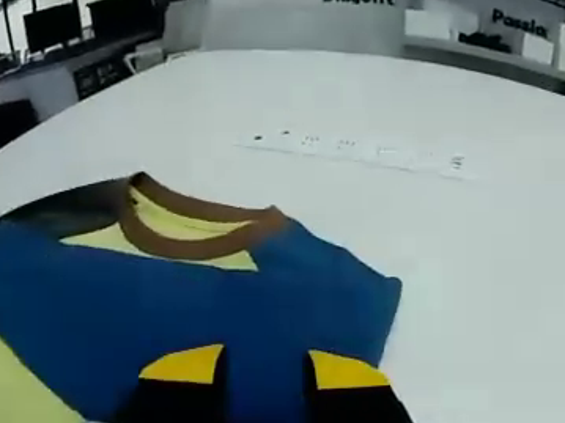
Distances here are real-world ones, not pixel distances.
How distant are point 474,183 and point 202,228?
262mm

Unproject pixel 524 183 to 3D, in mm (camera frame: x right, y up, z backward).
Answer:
(267, 28, -293)

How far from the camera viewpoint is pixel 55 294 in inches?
7.22

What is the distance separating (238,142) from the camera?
0.38 metres

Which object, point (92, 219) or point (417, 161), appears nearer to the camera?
point (92, 219)

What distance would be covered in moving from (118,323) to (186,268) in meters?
0.06

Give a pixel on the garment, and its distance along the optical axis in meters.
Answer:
(161,294), 0.192 meters

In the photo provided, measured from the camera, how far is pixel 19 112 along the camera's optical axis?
1.73 metres

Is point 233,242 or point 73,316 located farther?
point 233,242

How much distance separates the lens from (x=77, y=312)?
175 millimetres

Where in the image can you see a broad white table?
[554,216]

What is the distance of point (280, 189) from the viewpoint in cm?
29.5

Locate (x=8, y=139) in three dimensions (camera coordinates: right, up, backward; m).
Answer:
(-2.004, 0.520, -1.787)

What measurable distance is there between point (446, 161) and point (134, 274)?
1.048ft

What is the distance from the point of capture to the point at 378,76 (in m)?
0.62

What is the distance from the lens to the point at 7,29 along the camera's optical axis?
10.642 ft

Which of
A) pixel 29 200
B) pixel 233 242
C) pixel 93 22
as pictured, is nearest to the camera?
pixel 233 242

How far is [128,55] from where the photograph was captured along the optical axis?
191.1cm

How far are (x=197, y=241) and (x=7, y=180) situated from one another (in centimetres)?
33.8
